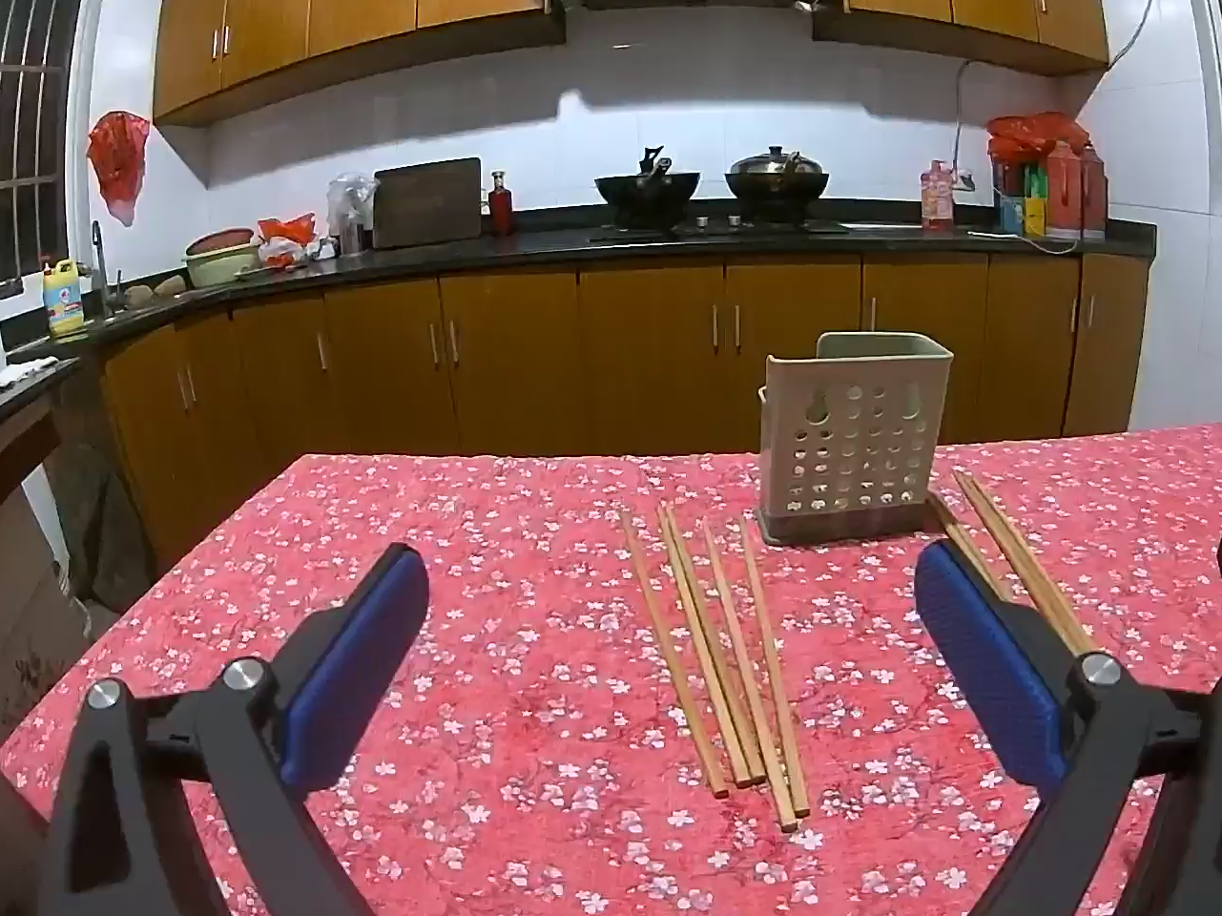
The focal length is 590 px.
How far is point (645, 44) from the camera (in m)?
1.82
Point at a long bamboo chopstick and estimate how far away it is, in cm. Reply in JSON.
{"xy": [637, 557], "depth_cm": 41.1}
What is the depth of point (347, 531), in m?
0.43
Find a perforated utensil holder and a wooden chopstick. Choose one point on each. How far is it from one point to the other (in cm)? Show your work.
Perforated utensil holder: at (849, 415), depth ≈ 39.2 cm
Wooden chopstick: at (733, 622), depth ≈ 33.6 cm
Difference across the image ≈ 15.0 cm
Depth difference = 39.2 - 33.6 = 5.6 cm
Straight-line distance = √(difference across the image² + depth difference²) = √(15.0² + 5.6²) = 16.0 cm
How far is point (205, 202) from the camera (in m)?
1.84
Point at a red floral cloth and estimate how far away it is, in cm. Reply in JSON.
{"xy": [526, 816], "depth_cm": 20.5}
